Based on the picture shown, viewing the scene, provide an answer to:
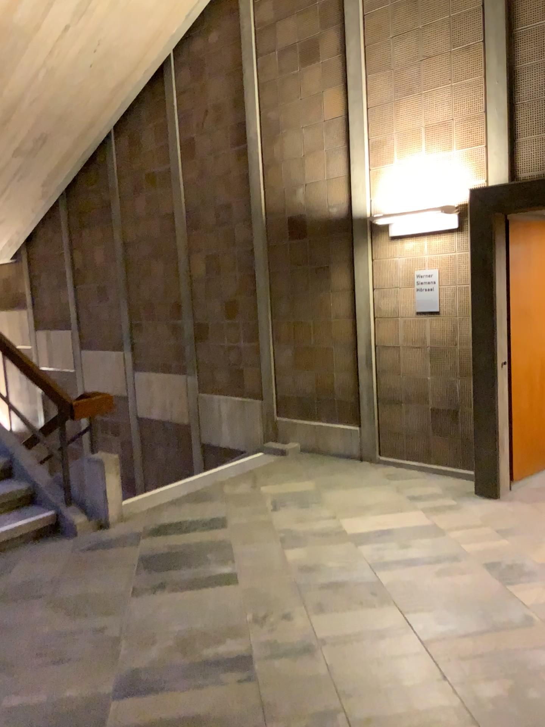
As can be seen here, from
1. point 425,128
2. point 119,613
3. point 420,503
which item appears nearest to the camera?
point 119,613

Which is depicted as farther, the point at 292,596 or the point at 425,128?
the point at 425,128

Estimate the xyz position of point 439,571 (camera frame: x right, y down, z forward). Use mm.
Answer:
(936, 1194, 3348)

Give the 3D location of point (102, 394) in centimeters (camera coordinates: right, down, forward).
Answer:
(-126, 29, 448)

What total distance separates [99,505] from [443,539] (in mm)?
2373

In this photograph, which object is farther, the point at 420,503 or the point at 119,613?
the point at 420,503

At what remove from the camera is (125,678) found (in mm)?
2559

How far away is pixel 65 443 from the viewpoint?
438cm

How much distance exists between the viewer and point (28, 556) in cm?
385

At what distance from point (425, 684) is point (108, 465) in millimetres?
2690

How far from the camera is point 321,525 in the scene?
13.4 ft

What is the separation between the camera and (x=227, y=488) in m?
4.95

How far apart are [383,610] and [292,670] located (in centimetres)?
63

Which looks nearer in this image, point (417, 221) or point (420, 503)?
point (420, 503)

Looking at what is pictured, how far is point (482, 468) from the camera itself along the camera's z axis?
4.54 metres

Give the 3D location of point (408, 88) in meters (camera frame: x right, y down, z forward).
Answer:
(1.11, -2.15, 4.86)

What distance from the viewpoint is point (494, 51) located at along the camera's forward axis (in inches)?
173

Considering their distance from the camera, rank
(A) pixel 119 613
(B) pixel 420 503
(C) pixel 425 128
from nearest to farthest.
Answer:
1. (A) pixel 119 613
2. (B) pixel 420 503
3. (C) pixel 425 128

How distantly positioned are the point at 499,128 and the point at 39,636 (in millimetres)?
4382

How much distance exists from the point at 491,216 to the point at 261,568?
115 inches

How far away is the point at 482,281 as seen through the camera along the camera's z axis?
4453 millimetres

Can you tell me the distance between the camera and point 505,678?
7.99 feet

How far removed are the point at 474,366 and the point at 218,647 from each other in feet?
9.27
